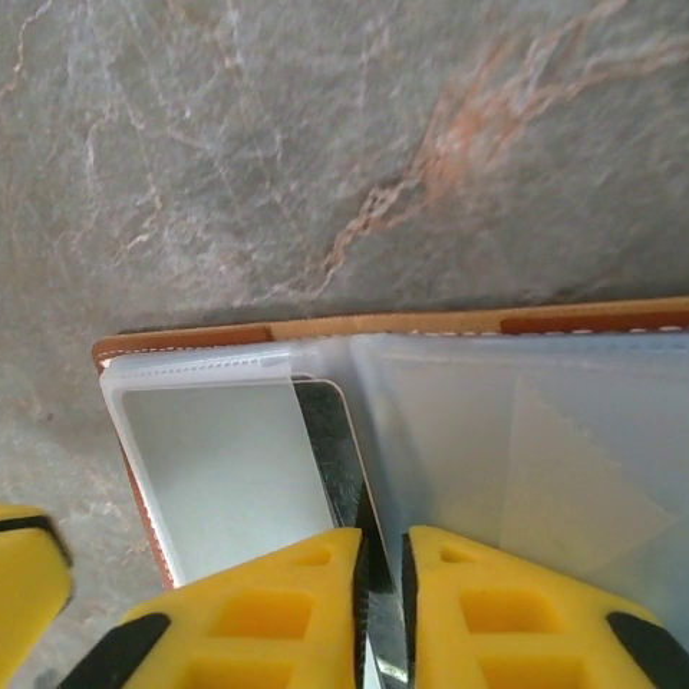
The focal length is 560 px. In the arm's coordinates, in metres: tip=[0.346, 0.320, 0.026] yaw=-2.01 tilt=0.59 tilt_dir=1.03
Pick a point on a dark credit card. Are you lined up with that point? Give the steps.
Dark credit card: at (335, 438)
Where the gripper would land: (388, 550)
Error right in the image ≈ -0.009 m
Error up in the image ≈ 0.020 m
Image right, in the arm's axes = (cos(yaw), sin(yaw)) = (cos(-2.01), sin(-2.01)) = (-0.425, -0.905)
Image up, in the arm's axes = (-sin(yaw), cos(yaw)) = (0.905, -0.425)
Move = error right * image right + error up * image up = -0.009 * (-0.425, -0.905) + 0.020 * (0.905, -0.425) = (0.022, 0.000) m
Goal = tip + move = (0.346, 0.320) + (0.022, 0.000) = (0.368, 0.320) m
Length of the move = sqrt(0.022^2 + 0.000^2) = 0.022 m
Lined up (within 0.02 m)? 0.022 >= 0.02, so no
